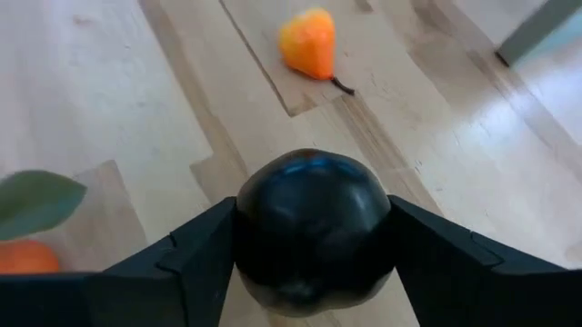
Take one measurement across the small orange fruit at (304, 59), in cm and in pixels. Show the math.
Actual span ≈ 2.6 cm
Opposite edges: (286, 65), (334, 51)
Apparent span = √((334 - 286)² + (65 - 51)²) = 50 px
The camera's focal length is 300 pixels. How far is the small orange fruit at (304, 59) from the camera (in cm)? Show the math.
Distance = focal length × actual span / apparent span = 300 × 2.6 / 50 = 15.6 cm
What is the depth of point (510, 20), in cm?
20.0
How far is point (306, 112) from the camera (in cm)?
16.1
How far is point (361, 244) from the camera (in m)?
0.084
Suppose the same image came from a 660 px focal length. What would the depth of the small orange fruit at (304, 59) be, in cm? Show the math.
Distance = focal length × actual span / apparent span = 660 × 2.6 / 50 = 34.3 cm
